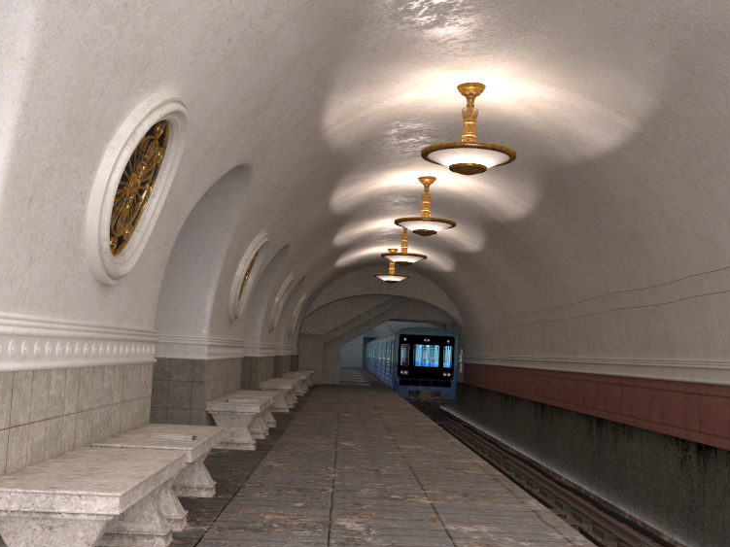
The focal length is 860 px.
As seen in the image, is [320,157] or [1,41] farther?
[320,157]

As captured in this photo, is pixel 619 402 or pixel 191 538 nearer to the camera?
pixel 191 538

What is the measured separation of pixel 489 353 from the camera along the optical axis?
24.0 meters

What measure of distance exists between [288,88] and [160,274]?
6.16 ft

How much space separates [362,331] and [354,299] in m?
1.91

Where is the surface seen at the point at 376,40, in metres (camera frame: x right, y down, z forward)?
(0.10, -1.97, 7.30)

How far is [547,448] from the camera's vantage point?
17206 millimetres

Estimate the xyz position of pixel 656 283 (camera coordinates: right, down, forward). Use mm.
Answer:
(3683, 123, 10836)

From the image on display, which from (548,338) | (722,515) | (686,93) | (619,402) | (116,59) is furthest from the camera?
(548,338)

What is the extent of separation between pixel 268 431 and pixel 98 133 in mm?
7803

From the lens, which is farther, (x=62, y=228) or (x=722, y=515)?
(x=722, y=515)

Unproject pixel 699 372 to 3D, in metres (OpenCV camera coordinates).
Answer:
(3.82, 1.13, 9.79)

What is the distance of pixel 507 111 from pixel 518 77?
1.15m

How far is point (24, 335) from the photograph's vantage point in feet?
13.2

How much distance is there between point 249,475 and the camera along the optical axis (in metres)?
7.62

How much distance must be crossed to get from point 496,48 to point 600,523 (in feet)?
21.1

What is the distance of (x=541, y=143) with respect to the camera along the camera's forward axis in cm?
1063

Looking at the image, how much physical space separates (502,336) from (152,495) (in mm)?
17732

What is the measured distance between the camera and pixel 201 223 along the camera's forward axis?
9267mm

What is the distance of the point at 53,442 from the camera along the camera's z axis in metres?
4.54

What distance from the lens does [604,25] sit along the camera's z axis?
711cm

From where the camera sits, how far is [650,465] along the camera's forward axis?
37.7 ft

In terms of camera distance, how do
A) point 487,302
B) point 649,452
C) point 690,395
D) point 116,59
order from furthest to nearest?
point 487,302
point 649,452
point 690,395
point 116,59
